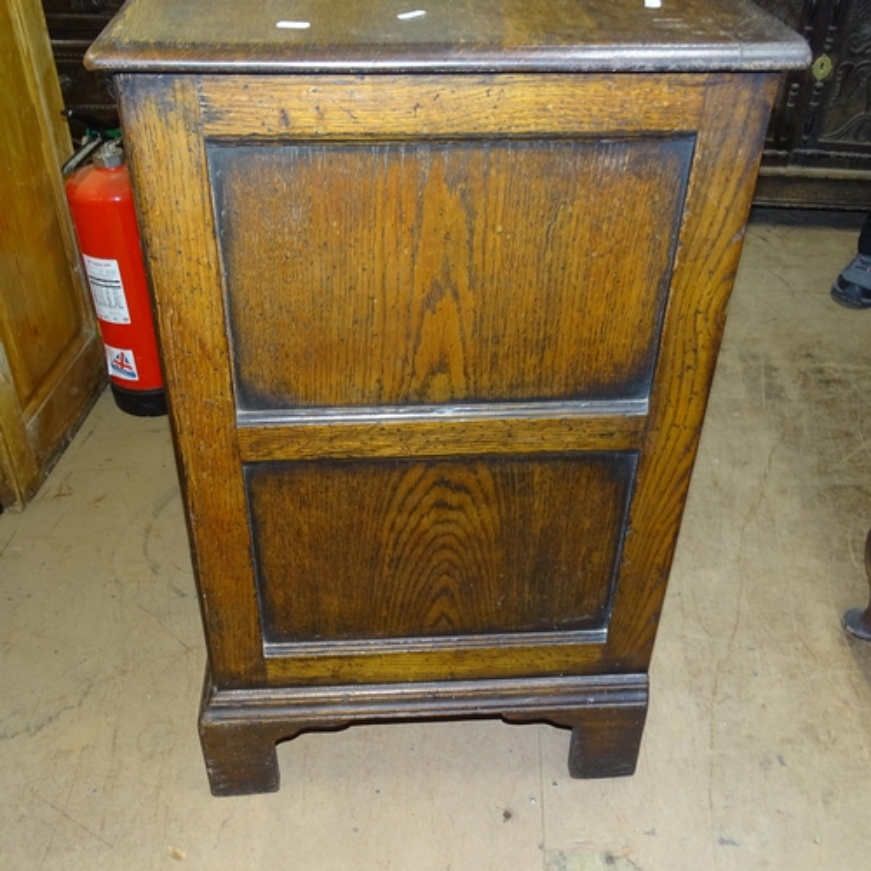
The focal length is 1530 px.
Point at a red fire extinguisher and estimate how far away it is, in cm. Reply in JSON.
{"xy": [117, 279], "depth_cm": 226.3}
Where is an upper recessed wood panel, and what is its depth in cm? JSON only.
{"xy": [446, 269], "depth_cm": 139.5}
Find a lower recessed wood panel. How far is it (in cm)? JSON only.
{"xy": [438, 544], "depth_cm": 158.6}
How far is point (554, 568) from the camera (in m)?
1.616
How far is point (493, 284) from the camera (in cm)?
140.8
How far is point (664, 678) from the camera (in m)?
1.947
